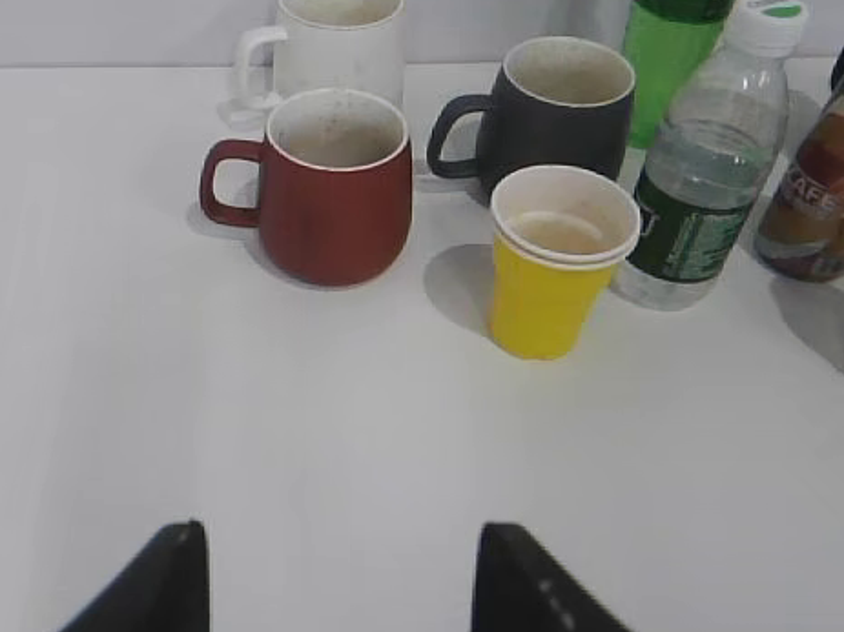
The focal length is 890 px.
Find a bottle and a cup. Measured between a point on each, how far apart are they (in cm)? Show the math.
Bottle: pixel (722, 133), depth ≈ 42.6 cm
Cup: pixel (332, 212), depth ≈ 47.0 cm
Gap in the image plane ≈ 18.6 cm
Depth gap = 47.0 - 42.6 = 4.4 cm
Total distance = √(gap in the image plane² + depth gap²) = √(18.6² + 4.4²) = 19.1 cm
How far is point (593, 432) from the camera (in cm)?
44.2
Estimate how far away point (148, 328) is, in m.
0.483
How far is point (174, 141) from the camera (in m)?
0.607
